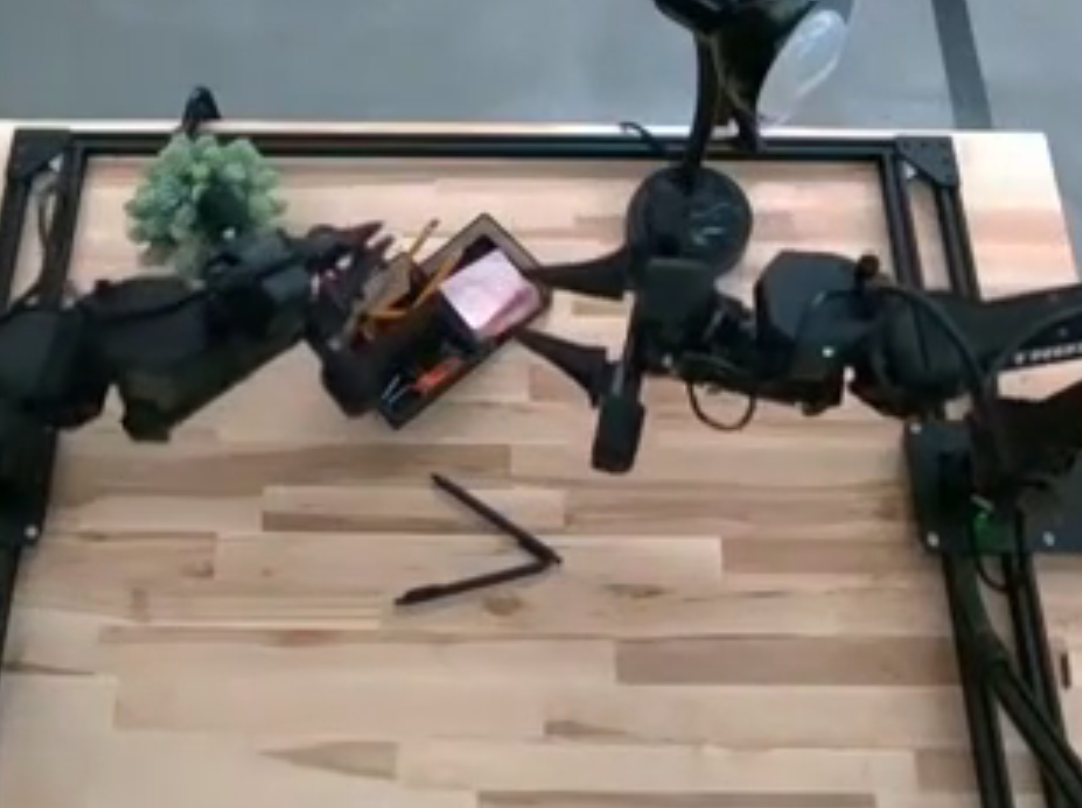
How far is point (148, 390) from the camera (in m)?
0.690
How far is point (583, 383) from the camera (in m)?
0.744
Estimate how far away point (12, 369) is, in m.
0.709
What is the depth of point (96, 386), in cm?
69.7
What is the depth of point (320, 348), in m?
0.766
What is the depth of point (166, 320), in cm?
65.7
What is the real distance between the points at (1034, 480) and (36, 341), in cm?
76.3
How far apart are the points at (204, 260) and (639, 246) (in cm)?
28.2
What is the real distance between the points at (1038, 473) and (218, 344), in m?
0.644
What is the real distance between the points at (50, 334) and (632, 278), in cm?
38.2
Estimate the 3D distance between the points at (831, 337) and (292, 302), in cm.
32.3
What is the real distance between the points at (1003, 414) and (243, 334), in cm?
60.3
